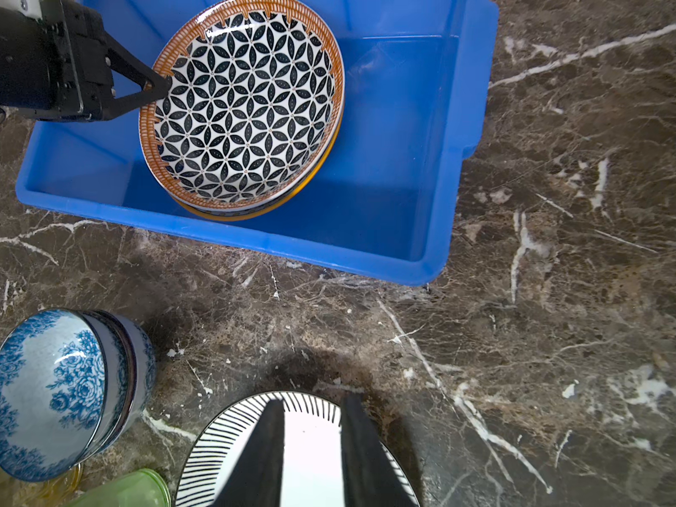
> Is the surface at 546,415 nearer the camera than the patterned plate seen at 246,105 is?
yes
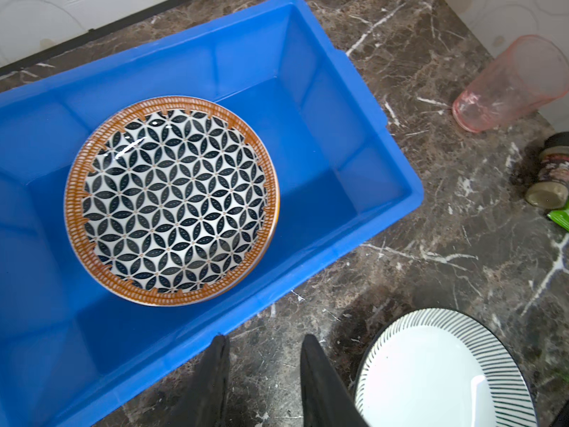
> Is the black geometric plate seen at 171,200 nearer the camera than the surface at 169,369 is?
no
